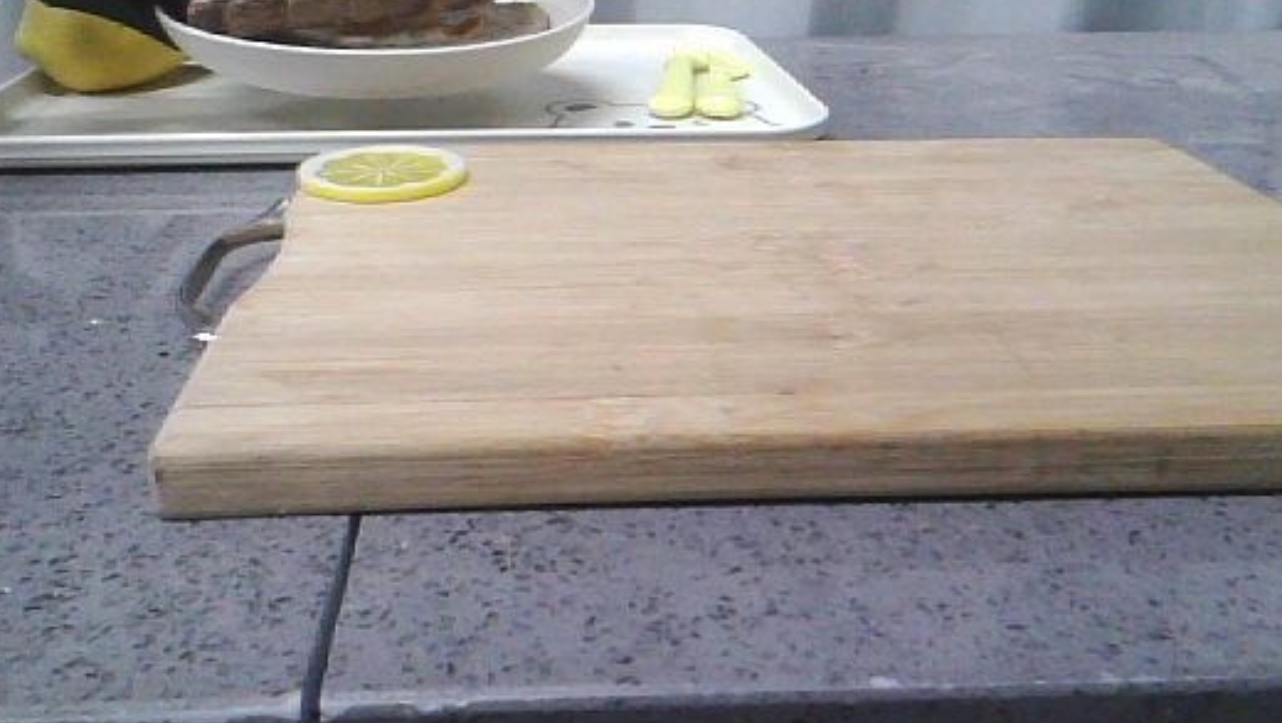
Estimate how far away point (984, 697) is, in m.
0.210
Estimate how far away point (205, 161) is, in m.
0.489
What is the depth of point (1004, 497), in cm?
26.1
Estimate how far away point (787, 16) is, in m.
0.807
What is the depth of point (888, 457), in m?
0.256
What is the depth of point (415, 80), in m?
0.485
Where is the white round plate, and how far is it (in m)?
(375, 72), 0.477 m
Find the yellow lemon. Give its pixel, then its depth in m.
(75, 48), 0.582 m
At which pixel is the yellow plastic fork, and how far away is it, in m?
(671, 99), 0.561 m
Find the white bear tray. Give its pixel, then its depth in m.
(649, 99), 0.563 m
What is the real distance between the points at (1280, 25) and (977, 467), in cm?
72.3
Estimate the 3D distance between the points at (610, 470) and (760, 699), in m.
0.064
